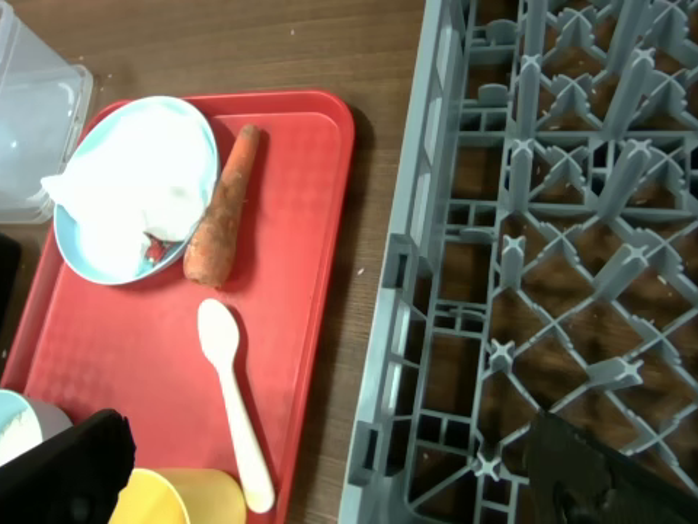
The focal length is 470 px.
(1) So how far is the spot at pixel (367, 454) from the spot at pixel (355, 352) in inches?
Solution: About 4.2 inches.
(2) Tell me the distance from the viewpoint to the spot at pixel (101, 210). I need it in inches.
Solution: I'd say 16.3 inches.
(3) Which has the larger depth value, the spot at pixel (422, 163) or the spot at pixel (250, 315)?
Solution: The spot at pixel (250, 315) is more distant.
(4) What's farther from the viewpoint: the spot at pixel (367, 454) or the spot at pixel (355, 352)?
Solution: The spot at pixel (355, 352), I'd say.
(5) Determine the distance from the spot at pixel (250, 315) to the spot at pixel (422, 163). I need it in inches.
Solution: 7.2 inches
